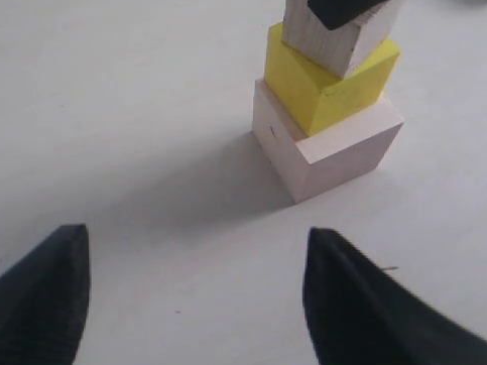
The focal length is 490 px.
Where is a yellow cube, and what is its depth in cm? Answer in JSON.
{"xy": [318, 98], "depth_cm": 31.1}
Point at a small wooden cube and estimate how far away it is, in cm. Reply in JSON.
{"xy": [321, 162], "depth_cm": 35.3}
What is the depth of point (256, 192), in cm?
42.1
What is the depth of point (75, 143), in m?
0.456
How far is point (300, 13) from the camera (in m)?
0.289
